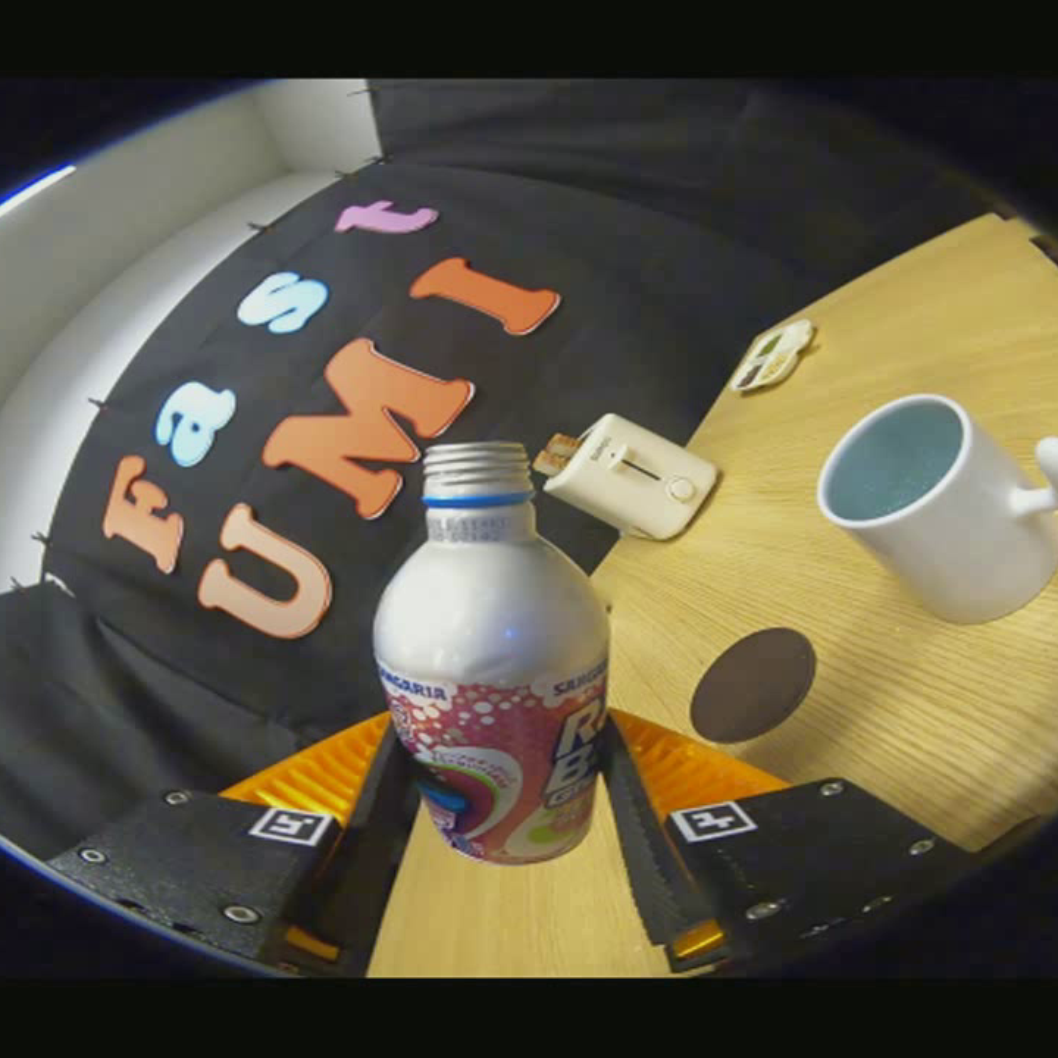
**Would the bottle make it through a 30 millimetres-wide passage?**
No

**Estimate the true distance between the bottle located at (492,614) and the dark round coaster located at (760,666). Give it in millimetres. Roughly is fine.**
221

**Find the depth of the bottle. Give it in millimetres. Roughly is fine.**
101

